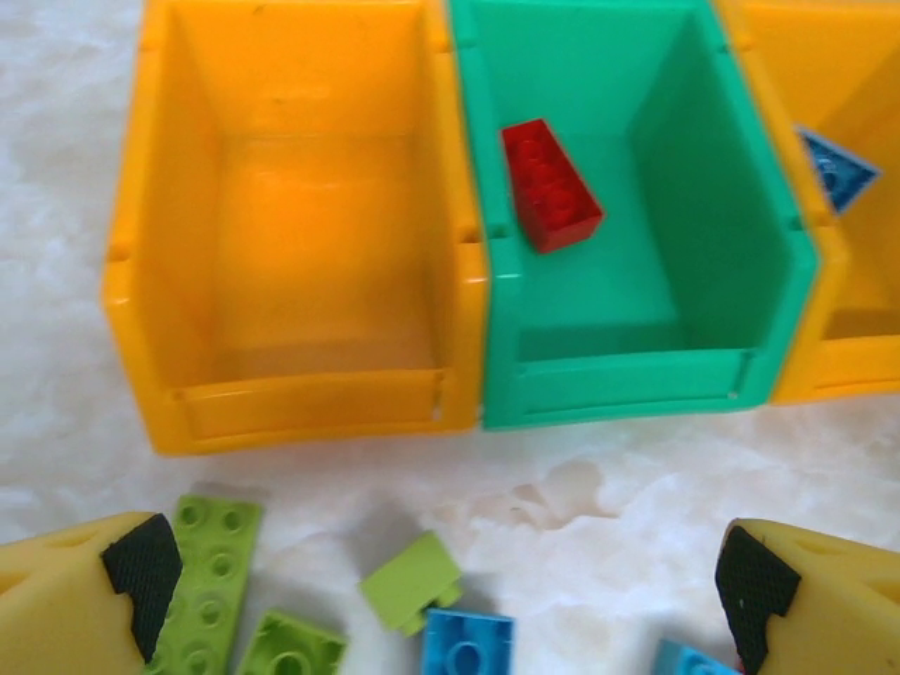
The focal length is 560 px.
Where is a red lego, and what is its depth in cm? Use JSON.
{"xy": [551, 183], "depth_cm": 26.6}
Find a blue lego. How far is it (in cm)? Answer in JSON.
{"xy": [840, 169], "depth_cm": 27.8}
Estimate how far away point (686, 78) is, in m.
0.25
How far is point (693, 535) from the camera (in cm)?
23.5
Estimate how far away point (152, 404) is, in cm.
18.8
